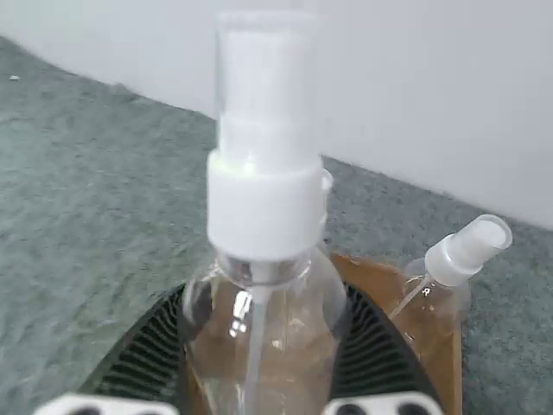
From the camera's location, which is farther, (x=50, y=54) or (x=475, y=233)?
(x=50, y=54)

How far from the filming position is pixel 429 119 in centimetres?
36.0

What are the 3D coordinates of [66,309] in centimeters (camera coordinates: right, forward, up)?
(-15.8, 28.2, -7.3)

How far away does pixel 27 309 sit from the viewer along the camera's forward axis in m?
0.280

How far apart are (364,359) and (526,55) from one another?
309 mm

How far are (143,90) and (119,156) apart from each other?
0.119 metres

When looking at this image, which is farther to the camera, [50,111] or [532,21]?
[50,111]

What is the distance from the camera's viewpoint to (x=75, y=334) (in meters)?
0.270

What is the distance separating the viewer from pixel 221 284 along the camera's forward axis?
3.74 inches

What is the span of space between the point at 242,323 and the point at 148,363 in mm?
22

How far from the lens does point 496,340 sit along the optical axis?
0.292 metres

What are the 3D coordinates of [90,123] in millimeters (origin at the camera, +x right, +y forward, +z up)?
(-217, 436, 95)

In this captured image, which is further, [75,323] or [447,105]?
[447,105]

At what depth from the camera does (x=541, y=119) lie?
1.059 feet

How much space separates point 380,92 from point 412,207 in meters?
0.114

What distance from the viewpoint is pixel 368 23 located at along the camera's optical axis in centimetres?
33.0

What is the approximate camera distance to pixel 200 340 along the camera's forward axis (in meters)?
0.095

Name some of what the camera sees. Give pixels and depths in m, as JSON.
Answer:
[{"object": "capped bottle", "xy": [263, 208], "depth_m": 0.086}]
